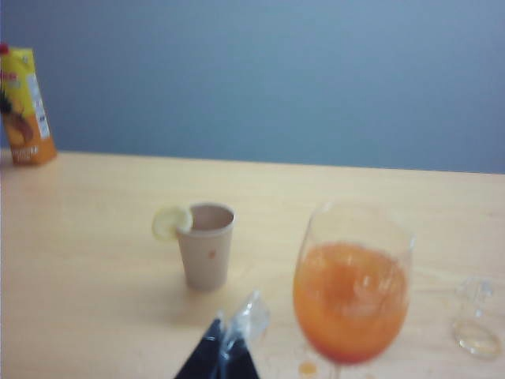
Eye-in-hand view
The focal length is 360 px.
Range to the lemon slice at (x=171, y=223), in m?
About 0.415 metres

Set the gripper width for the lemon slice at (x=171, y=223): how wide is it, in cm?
About 4.6 centimetres

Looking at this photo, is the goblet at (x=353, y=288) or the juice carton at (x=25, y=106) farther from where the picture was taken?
The juice carton

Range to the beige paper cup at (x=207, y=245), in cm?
About 41.6 centimetres

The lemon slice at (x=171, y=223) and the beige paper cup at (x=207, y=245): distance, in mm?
About 48 millimetres

